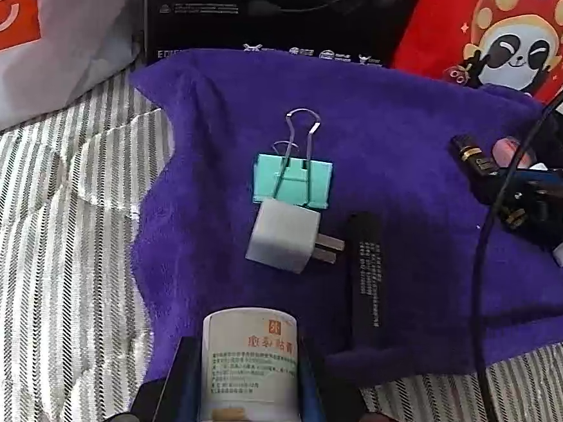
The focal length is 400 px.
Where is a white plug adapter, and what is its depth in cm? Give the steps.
Location: (284, 237)
Endpoints: (289, 270), (307, 208)
Size in pixels = sqrt((307 - 289)^2 + (270 - 208)^2) = 65 px
Physical size: about 3.1 cm
Distance from the camera = focal length * physical size / size in pixels = 400 * 3.1 / 65 = 19.1 cm
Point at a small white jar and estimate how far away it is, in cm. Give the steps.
Location: (249, 367)
Endpoints: (201, 368), (298, 368)
Size in pixels = 298 - 201 = 97 px
Physical size: about 2.6 cm
Distance from the camera = focal length * physical size / size in pixels = 400 * 2.6 / 97 = 10.7 cm
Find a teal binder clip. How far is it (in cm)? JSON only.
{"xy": [293, 179], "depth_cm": 21.3}
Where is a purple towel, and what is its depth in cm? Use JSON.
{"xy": [414, 136], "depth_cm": 27.1}
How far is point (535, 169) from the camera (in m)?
0.221
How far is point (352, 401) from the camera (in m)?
0.086
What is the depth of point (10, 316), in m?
0.170
